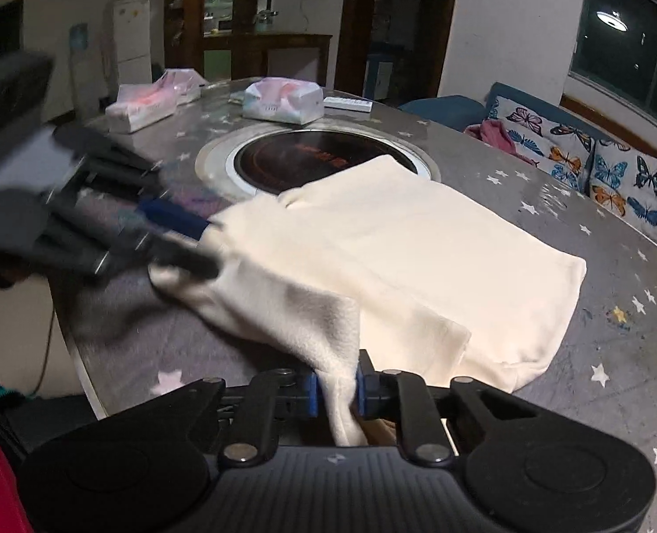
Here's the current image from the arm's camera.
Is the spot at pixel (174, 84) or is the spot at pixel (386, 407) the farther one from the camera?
The spot at pixel (174, 84).
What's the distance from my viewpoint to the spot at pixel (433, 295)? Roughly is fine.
23 cm.
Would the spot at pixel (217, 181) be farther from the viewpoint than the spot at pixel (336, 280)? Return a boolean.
True
